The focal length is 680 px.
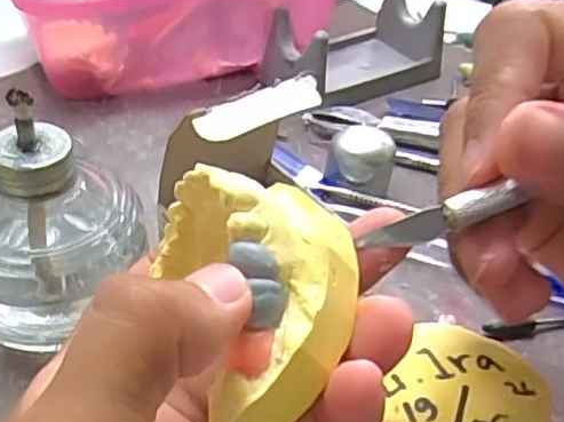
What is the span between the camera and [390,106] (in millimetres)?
393

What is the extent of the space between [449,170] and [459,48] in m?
0.309

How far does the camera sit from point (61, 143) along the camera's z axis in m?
0.228

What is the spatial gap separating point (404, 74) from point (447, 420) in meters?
0.258

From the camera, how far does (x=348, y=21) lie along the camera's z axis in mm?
517

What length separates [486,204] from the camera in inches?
6.73

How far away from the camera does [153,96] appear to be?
394 mm

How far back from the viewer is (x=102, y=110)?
380 millimetres

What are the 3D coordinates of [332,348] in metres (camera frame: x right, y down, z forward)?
(0.010, 0.028, 0.137)

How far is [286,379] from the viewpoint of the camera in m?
0.129

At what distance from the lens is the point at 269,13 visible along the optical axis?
1.437 feet

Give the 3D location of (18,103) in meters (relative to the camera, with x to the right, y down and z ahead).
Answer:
(-0.084, -0.034, 0.215)

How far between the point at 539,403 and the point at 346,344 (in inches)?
3.74

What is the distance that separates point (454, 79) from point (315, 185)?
0.152 metres

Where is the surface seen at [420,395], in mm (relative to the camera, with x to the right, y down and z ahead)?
(40, 55, 203)

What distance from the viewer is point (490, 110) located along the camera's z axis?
17.4cm

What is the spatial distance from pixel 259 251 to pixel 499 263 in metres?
0.066

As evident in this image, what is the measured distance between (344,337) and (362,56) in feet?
1.052
